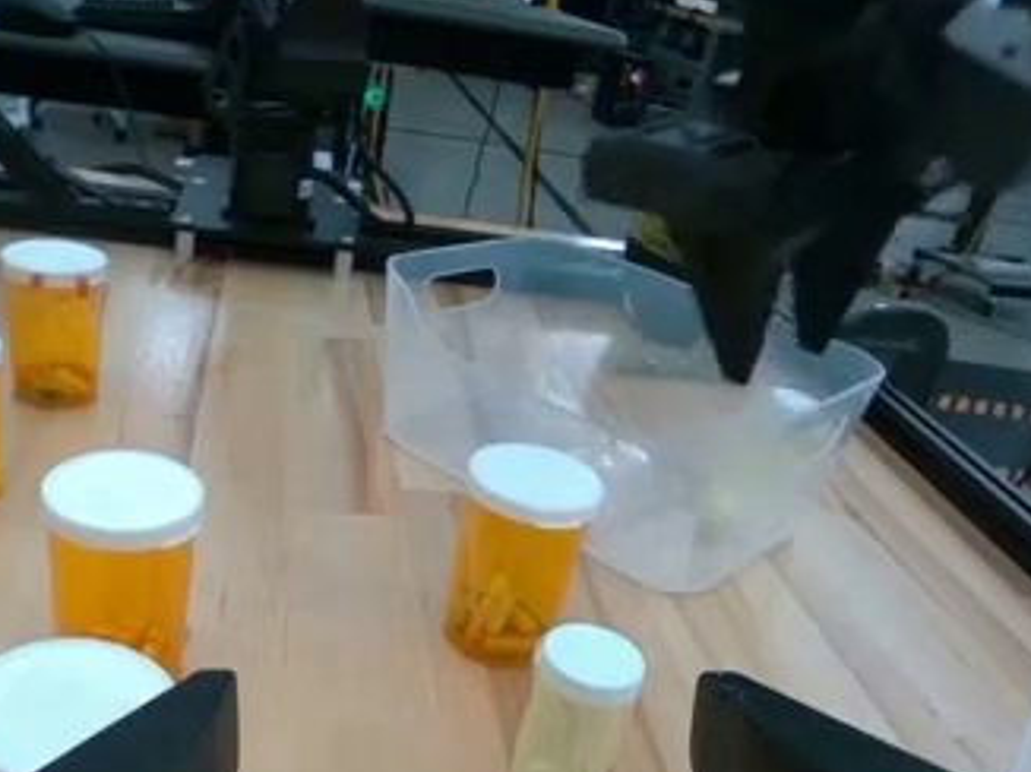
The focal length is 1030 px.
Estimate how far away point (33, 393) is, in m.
0.483
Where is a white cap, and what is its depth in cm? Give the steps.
Pixel: (124, 498)
Edges: (42, 499), (203, 499)
Span in the image = 203 − 42 = 161 px
Physical span ≈ 4.5 cm
Depth = focal length × physical span ÷ span in the image = 1030 × 4.5 ÷ 161 = 28.8 cm
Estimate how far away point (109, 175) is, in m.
0.752
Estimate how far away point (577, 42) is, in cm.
109.6
